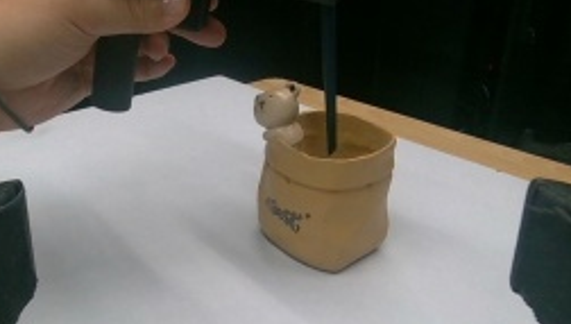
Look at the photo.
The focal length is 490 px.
- Estimate the distance from the camera to the pot near (x=325, y=191). Give it in cm. Number only.
= 28.1
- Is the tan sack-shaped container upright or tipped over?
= The tan container is standing upright.
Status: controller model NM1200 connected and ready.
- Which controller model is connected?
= Model NM1200
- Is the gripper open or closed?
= It is open
- Work out how far the spot at (x=359, y=84) is from the camera's viewpoint. Give it in cm. Number only.
= 163.1
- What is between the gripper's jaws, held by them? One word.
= Nothing
